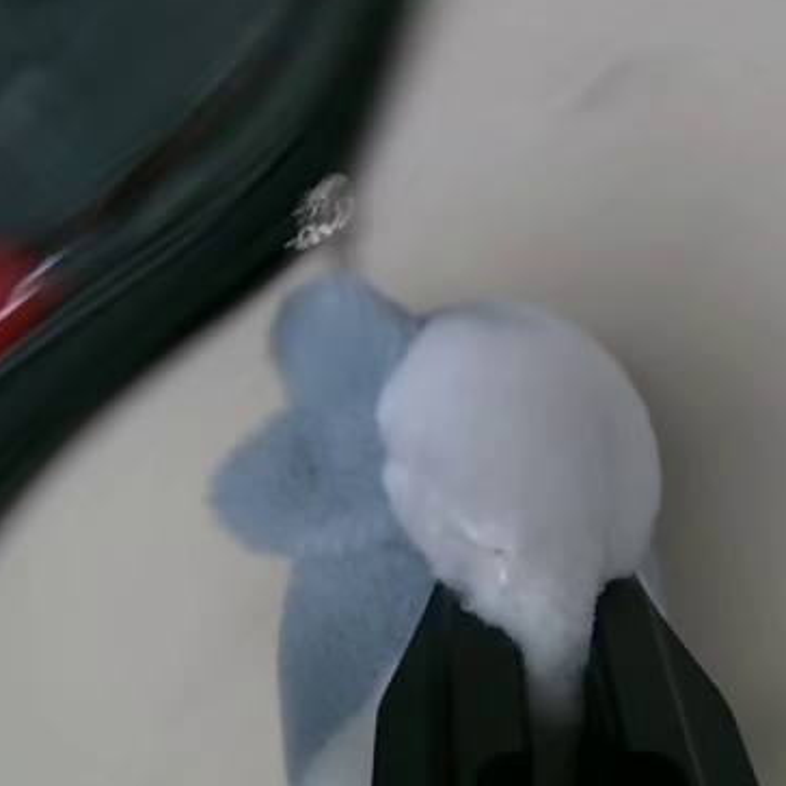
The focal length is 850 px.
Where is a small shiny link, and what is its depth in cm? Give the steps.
Location: (322, 208)
Edges: (288, 249), (350, 186)
Size in pixels = √((350 - 288)² + (249 - 186)²) = 88 px
Actual size ≈ 1.9 cm
Distance = focal length · actual size / size in pixels = 850 · 1.9 / 88 = 18.4 cm
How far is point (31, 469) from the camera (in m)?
0.182
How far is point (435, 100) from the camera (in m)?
0.182
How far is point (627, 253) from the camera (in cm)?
18.8
